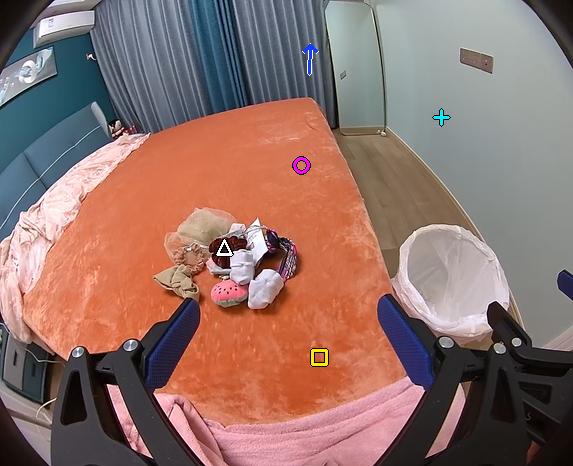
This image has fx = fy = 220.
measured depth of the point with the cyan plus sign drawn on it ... 100 centimetres
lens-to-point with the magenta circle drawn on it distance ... 68 centimetres
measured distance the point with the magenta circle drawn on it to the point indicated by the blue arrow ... 165 centimetres
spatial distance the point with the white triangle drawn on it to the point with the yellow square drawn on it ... 26 centimetres
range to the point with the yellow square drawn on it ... 29 centimetres
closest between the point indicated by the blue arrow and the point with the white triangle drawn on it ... The point with the white triangle drawn on it
